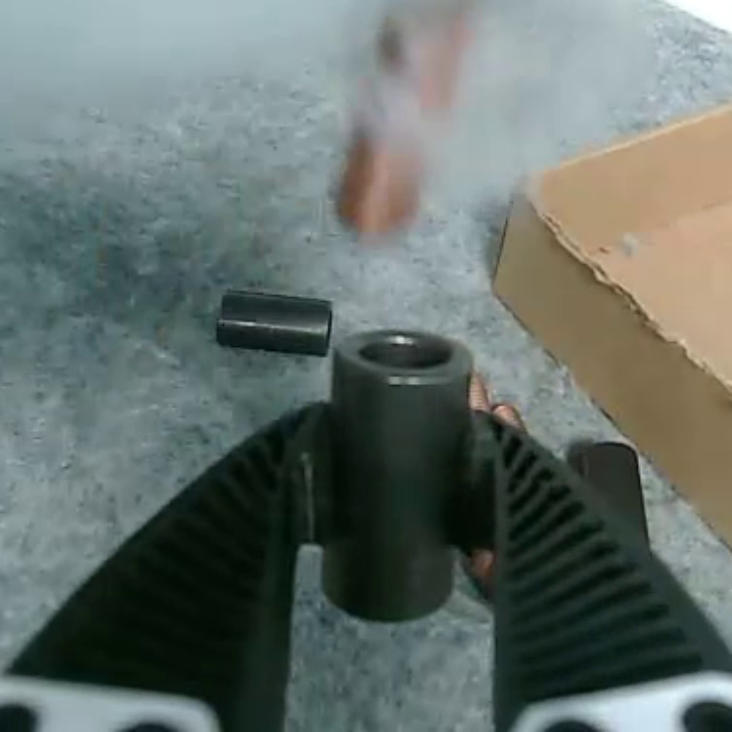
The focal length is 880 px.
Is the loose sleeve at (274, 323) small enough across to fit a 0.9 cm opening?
No.
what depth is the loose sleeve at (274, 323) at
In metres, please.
Depth: 0.287 m.
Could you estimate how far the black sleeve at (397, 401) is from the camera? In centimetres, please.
Approximately 11.3 cm.
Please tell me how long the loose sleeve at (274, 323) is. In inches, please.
It comes to about 1.4 in.
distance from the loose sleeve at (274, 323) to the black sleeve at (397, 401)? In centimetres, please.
Approximately 18.1 cm.
